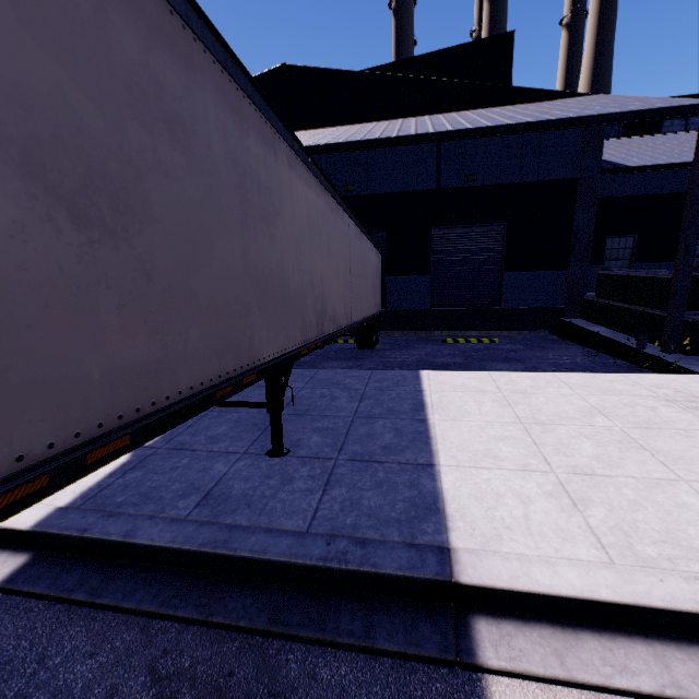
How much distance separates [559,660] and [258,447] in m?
3.65

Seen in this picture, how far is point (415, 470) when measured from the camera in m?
4.06

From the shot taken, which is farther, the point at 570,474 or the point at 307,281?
the point at 307,281

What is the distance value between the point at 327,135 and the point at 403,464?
10846 millimetres

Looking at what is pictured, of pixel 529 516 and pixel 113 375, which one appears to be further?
pixel 529 516

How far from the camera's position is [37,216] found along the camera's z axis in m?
1.43

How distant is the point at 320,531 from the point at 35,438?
2414mm

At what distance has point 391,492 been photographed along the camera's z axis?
3.70 metres

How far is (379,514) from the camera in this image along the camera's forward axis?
3.37 meters

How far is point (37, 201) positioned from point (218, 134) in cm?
172

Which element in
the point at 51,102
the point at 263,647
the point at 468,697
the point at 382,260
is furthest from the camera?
the point at 382,260

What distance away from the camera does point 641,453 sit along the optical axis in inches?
165

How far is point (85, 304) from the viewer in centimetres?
164

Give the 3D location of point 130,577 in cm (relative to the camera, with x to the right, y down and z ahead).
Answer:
(-190, 197, 303)

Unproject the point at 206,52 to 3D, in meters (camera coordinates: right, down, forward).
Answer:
(-1.05, -2.19, 2.59)

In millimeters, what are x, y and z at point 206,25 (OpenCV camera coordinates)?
(-1077, -2447, 2641)

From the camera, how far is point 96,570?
10.2 ft

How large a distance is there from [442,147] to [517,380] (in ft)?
37.3

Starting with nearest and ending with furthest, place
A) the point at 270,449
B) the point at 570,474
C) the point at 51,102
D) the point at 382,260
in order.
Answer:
the point at 51,102 → the point at 570,474 → the point at 270,449 → the point at 382,260

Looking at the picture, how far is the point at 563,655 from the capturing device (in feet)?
7.52

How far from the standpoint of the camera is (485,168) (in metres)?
14.0

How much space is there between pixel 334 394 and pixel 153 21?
533cm

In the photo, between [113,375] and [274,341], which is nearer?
[113,375]
